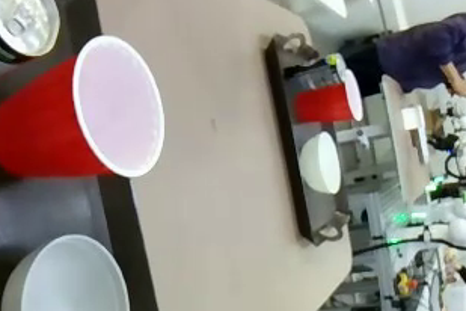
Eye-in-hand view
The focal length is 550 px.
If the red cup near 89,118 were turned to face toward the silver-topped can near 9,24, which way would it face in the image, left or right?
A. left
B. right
A. left
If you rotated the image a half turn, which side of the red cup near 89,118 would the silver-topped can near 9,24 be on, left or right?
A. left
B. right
B. right
